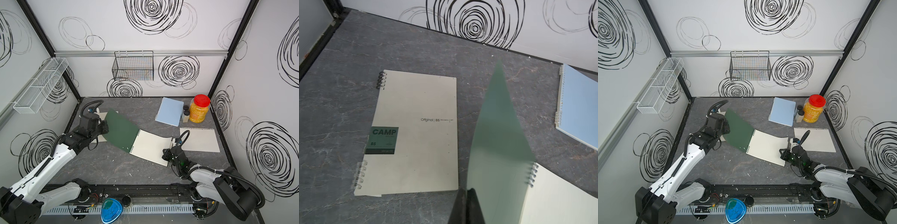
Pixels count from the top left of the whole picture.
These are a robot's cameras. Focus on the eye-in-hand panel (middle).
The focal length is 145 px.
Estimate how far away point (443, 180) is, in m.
0.294
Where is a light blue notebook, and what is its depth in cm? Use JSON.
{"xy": [584, 108], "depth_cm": 47.1}
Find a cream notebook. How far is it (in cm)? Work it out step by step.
Pixel: (417, 126)
Edge pixels: (405, 192), (412, 73)
Apparent span = √((412 − 405)² + (192 − 73)²) = 119 px
Actual span ≈ 26.2 cm
Distance from the camera = focal length × actual span ÷ apparent span = 145 × 26.2 ÷ 119 = 31.9 cm
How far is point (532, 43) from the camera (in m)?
0.532
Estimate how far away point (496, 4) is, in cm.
44.0
